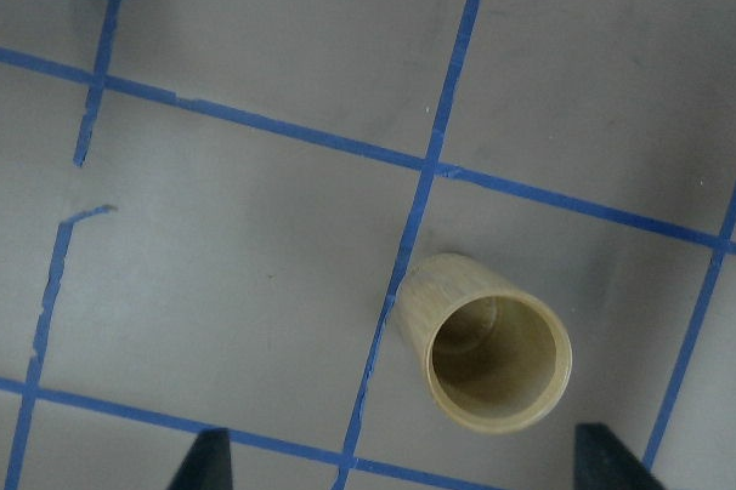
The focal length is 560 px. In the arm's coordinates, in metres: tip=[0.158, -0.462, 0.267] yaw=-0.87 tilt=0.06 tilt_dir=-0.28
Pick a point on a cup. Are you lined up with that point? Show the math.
Cup: pixel (491, 345)
Where the gripper would land: (357, 285)
Gap right in the picture ≈ 0.094 m
Gap up in the picture ≈ -0.041 m
Picture right, in the arm's axes = (cos(yaw), sin(yaw)) = (cos(-0.87), sin(-0.87)) = (0.645, -0.764)
Picture up, in the arm's axes = (-sin(yaw), cos(yaw)) = (0.764, 0.645)
Move = gap right · picture right + gap up · picture up = 0.094 · (0.645, -0.764) + (-0.041) · (0.764, 0.645) = (0.029, -0.098) m
New position = tip + move = (0.158, -0.462) + (0.029, -0.098) = (0.187, -0.560) m
Length of the move = √(0.029² + (-0.098)²) = 0.102 m
Lined up (within 0.02 m)? 0.102 ≥ 0.02, so no
